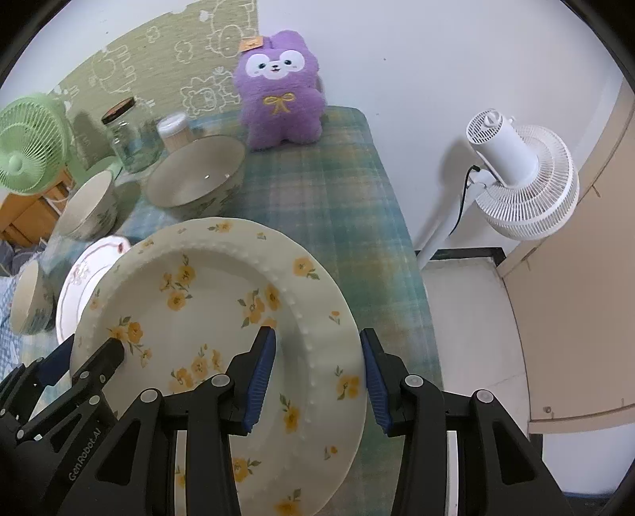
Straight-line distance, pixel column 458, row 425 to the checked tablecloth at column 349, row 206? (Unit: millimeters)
256 millimetres
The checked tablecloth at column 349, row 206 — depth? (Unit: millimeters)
282 millimetres
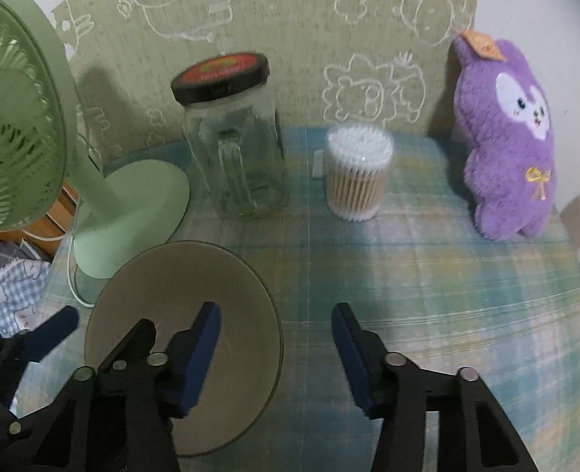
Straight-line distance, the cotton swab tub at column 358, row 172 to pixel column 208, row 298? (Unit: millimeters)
139 millimetres
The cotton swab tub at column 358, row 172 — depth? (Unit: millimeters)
190 millimetres
